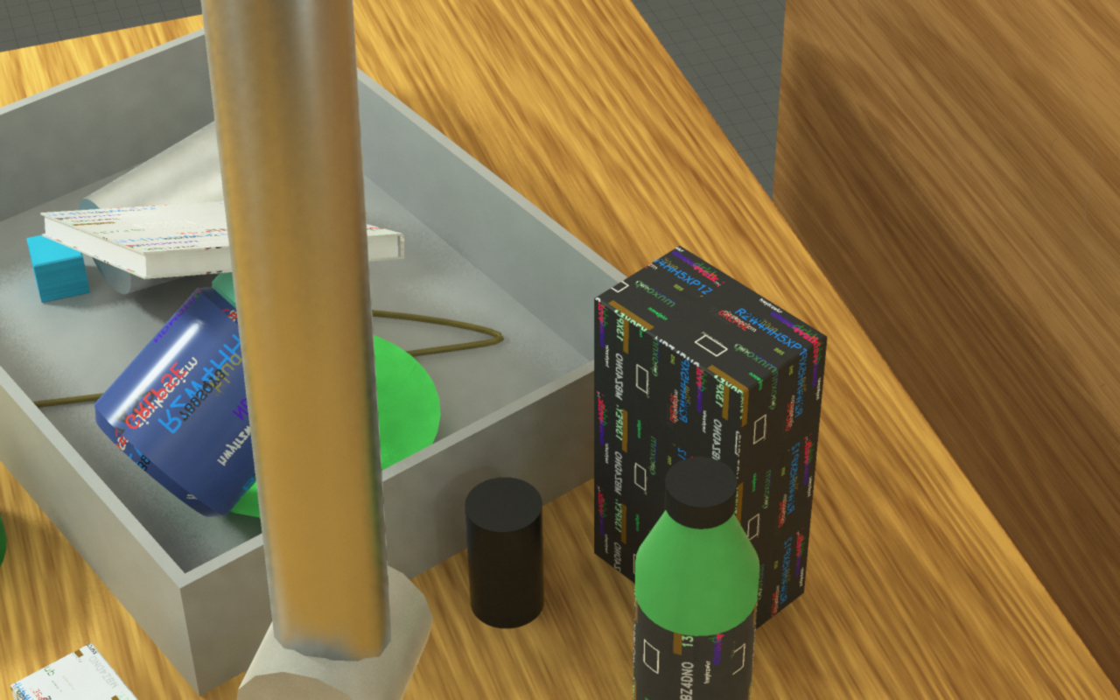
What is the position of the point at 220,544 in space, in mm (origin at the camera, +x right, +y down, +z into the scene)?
(-172, 99, 1106)

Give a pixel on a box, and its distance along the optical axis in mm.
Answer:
(706, 399), 963 mm

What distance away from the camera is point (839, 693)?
103.1cm

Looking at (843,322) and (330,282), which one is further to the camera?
(843,322)

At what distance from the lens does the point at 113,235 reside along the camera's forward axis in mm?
1070

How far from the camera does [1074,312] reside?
133.6cm

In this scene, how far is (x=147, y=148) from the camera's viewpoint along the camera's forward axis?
1.354 meters

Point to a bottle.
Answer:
(696, 591)

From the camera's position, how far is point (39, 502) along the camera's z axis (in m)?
1.128

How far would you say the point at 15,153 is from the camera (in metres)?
1.293

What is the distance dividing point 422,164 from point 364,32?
23.0cm

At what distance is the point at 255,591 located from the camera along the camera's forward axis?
1.020 m

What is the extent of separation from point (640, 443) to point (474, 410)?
18.1 cm

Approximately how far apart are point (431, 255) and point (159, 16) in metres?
1.603

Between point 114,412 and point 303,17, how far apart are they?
1.409 ft

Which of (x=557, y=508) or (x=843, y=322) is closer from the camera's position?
(x=557, y=508)

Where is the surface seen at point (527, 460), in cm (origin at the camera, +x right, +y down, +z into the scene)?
(-1.7, 5.6, 110.0)

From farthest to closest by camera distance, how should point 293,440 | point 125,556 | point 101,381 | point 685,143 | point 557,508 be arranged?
point 685,143 > point 101,381 > point 557,508 > point 125,556 > point 293,440

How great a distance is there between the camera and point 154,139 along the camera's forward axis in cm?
135.4
